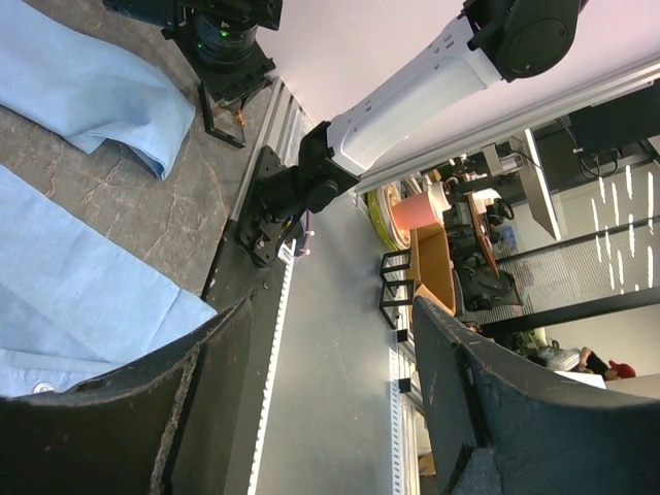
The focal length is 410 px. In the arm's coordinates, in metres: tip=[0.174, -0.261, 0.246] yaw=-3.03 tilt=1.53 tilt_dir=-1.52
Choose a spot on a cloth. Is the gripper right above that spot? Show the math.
Cloth: at (80, 87)
Where the gripper would land: (19, 398)
Error right in the image ~ -0.061 m (as if seen from straight overhead; perspective puts the point's pixel right of the landing spot)
Error up in the image ~ 0.256 m
Image right, in the arm's axes = (cos(yaw), sin(yaw)) = (cos(-3.03), sin(-3.03)) = (-0.994, -0.111)
Image up, in the arm's axes = (-sin(yaw), cos(yaw)) = (0.111, -0.994)
Move = error right * image right + error up * image up = -0.061 * (-0.994, -0.111) + 0.256 * (0.111, -0.994) = (0.089, -0.248) m
Target = tip + move = (0.174, -0.261) + (0.089, -0.248) = (0.263, -0.509) m
Distance to move = sqrt(0.089**2 + (-0.248)**2) = 0.263 m
Lined up (within 0.02 m)? 0.263 >= 0.02, so no
